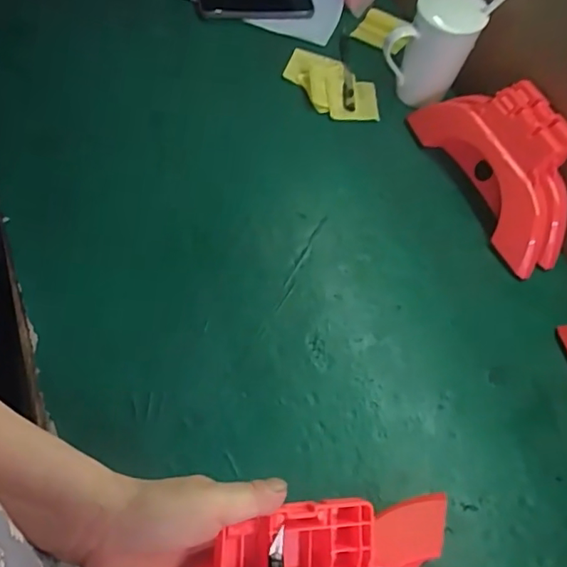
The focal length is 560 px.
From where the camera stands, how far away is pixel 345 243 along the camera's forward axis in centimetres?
62.9

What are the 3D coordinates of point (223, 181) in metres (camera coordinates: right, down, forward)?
(-0.070, -0.117, 0.656)

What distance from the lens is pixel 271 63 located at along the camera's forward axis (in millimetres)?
746

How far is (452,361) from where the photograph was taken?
574 mm

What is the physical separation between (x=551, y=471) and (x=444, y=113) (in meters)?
0.40

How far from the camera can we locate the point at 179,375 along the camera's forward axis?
0.53 m

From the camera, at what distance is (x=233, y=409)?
52.2 centimetres

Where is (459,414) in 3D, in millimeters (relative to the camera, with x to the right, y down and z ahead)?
(168, 126, 545)

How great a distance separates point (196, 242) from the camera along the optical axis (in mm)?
605

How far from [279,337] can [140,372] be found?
0.461 feet

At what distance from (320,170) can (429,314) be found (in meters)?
0.21

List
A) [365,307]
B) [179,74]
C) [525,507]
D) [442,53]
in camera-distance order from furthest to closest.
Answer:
[179,74] → [442,53] → [365,307] → [525,507]

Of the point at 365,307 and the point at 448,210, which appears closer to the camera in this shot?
the point at 365,307

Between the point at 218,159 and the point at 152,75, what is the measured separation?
172 millimetres

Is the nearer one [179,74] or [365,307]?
[365,307]

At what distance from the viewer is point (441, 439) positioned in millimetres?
532

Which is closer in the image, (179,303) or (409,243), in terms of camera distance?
(179,303)

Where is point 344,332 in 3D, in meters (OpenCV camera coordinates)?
(0.062, 0.050, 0.576)

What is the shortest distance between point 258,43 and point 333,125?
175mm

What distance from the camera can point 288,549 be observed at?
330 millimetres

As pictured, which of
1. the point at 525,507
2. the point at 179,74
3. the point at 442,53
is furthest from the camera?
the point at 179,74

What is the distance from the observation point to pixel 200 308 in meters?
0.57

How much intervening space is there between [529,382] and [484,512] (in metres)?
0.14
